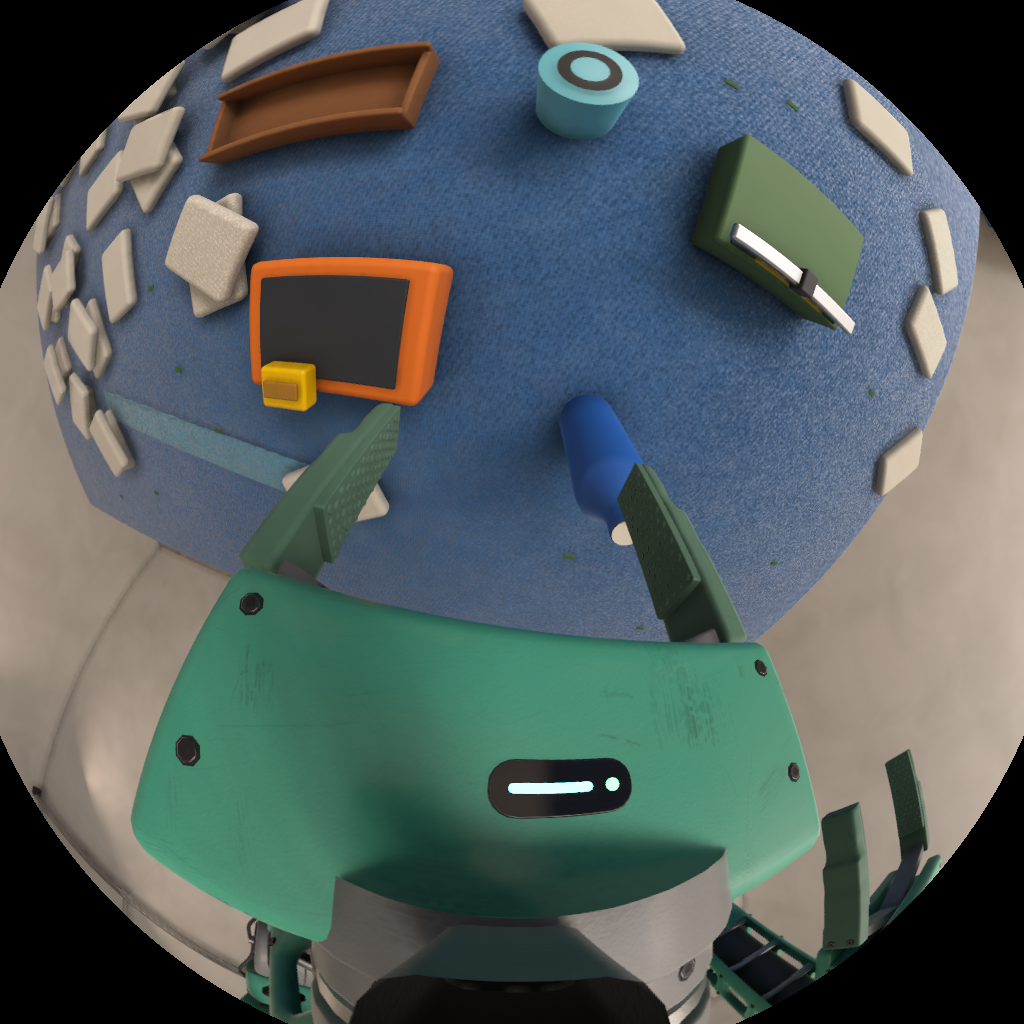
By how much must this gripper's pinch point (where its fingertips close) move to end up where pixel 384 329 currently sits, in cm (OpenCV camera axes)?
(-9.8, -11.2, 7.1)

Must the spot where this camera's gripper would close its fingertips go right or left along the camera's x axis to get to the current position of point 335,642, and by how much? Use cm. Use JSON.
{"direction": "left", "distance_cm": 2.6}

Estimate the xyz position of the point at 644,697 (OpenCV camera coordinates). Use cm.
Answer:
(2.1, 2.9, 4.4)

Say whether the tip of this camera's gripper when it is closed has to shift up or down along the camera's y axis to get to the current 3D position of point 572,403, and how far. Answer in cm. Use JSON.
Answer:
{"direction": "up", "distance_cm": 7.7}

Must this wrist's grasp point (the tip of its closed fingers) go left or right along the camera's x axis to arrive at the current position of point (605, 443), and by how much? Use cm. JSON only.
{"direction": "right", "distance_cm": 6.3}

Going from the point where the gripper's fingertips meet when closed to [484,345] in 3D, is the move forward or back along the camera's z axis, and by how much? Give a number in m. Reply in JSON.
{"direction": "forward", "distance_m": 0.137}

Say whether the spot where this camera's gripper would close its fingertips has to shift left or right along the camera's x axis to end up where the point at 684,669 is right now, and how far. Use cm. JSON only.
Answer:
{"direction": "right", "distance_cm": 2.8}

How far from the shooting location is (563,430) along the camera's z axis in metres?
0.294

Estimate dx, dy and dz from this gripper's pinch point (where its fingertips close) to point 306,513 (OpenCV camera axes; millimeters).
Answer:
(-53, 25, -72)

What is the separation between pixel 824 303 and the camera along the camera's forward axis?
0.154 meters

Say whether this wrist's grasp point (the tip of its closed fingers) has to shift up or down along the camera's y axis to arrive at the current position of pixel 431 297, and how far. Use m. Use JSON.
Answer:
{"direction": "up", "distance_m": 0.131}

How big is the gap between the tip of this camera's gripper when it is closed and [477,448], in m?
0.213

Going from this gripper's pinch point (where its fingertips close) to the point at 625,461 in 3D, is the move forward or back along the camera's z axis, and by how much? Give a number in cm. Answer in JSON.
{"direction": "forward", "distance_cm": 6.4}

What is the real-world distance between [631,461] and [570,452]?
5.8 cm

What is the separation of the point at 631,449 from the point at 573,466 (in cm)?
4.4

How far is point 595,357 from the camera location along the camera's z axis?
0.283 m

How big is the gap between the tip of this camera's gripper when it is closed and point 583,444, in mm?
110

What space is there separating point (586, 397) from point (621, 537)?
0.532 ft

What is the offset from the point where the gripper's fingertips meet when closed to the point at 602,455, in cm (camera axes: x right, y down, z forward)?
(5.8, -1.2, 7.1)

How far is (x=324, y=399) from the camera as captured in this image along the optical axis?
313 millimetres
